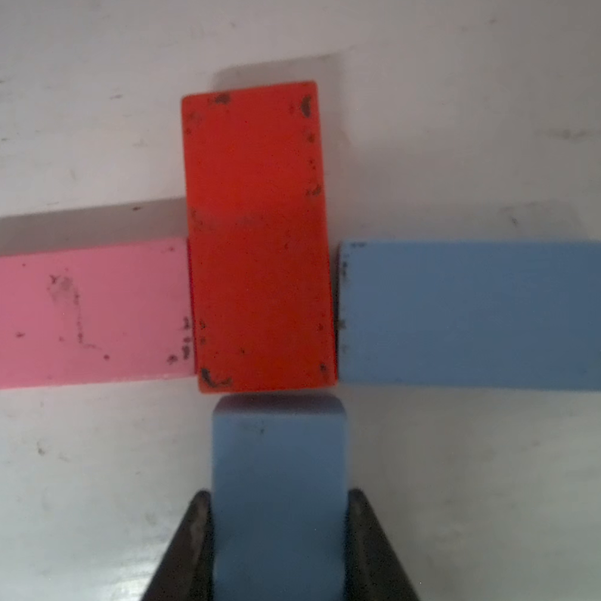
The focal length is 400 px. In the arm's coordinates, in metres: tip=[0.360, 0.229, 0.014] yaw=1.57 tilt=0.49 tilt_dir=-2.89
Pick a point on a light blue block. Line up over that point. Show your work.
Light blue block: at (527, 315)
Where the gripper would land: (282, 512)
Error right in the image ≈ 0.050 m
Error up in the image ≈ 0.045 m
Image right, in the arm's axes = (cos(yaw), sin(yaw)) = (cos(1.57), sin(1.57)) = (0.001, 1.000)
Image up, in the arm's axes = (-sin(yaw), cos(yaw)) = (-1.000, 0.001)
Move = error right × image right + error up × image up = 0.050 × (0.001, 1.000) + 0.045 × (-1.000, 0.001) = (-0.045, 0.050) m
Target = tip + move = (0.360, 0.229) + (-0.045, 0.050) = (0.315, 0.279) m
Length of the move = √((-0.045)² + 0.050²) = 0.067 m
Lined up to begin with (within 0.02 m)? 0.067 ≥ 0.02, so no
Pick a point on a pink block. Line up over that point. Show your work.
Pink block: at (70, 315)
Where the gripper would land: (282, 512)
Error right in the image ≈ -0.045 m
Error up in the image ≈ 0.044 m
Image right, in the arm's axes = (cos(yaw), sin(yaw)) = (cos(1.57), sin(1.57)) = (0.001, 1.000)
Image up, in the arm's axes = (-sin(yaw), cos(yaw)) = (-1.000, 0.001)
Move = error right × image right + error up × image up = -0.045 × (0.001, 1.000) + 0.044 × (-1.000, 0.001) = (-0.044, -0.045) m
Target = tip + move = (0.360, 0.229) + (-0.044, -0.045) = (0.316, 0.184) m
Length of the move = √((-0.044)² + (-0.045)²) = 0.063 m
Lined up to begin with (within 0.02 m)? 0.063 ≥ 0.02, so no
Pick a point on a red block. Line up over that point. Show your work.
Red block: at (253, 139)
Where the gripper would land: (282, 512)
Error right in the image ≈ -0.005 m
Error up in the image ≈ 0.079 m
Image right, in the arm's axes = (cos(yaw), sin(yaw)) = (cos(1.57), sin(1.57)) = (0.001, 1.000)
Image up, in the arm's axes = (-sin(yaw), cos(yaw)) = (-1.000, 0.001)
Move = error right × image right + error up × image up = -0.005 × (0.001, 1.000) + 0.079 × (-1.000, 0.001) = (-0.079, -0.005) m
Target = tip + move = (0.360, 0.229) + (-0.079, -0.005) = (0.281, 0.224) m
Length of the move = √((-0.079)² + (-0.005)²) = 0.079 m
Lined up to begin with (within 0.02 m)? 0.079 ≥ 0.02, so no
